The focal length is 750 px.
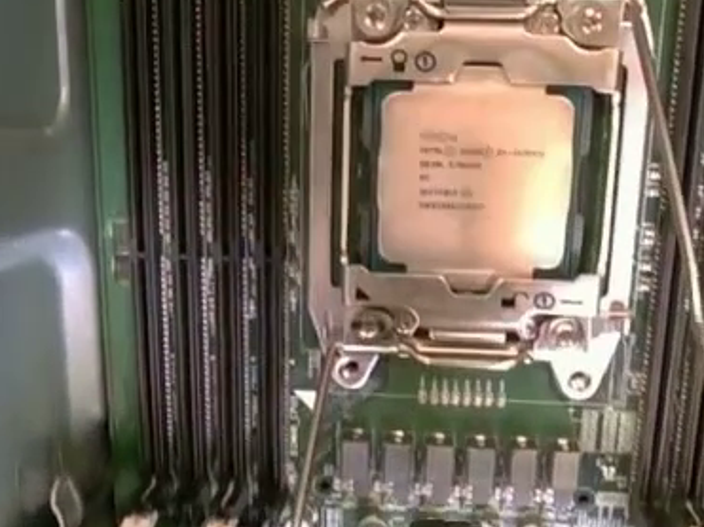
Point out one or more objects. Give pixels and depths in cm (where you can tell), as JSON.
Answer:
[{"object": "cpu", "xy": [475, 181], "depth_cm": 16.6}, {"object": "thin wire lever", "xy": [684, 232]}]

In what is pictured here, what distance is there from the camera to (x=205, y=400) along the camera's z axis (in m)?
0.188

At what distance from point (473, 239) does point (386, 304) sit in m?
0.025

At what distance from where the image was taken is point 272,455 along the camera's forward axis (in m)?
0.189

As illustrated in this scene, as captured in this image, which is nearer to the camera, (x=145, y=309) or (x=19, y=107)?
(x=19, y=107)

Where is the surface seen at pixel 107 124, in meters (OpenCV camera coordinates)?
(-0.057, -0.032, 0.180)

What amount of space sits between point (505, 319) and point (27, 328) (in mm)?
107

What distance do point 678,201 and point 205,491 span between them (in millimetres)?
133

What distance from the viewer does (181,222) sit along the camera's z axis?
17.9cm

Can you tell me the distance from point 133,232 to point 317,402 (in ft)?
0.196

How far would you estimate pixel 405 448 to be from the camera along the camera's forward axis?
179 mm

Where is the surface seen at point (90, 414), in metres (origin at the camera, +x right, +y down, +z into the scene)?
(-0.067, 0.039, 0.192)

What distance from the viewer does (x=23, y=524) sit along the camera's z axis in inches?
6.52

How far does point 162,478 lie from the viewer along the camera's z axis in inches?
7.46

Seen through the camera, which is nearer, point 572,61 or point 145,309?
point 572,61

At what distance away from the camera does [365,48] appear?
0.540 ft

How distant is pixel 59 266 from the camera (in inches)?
7.02
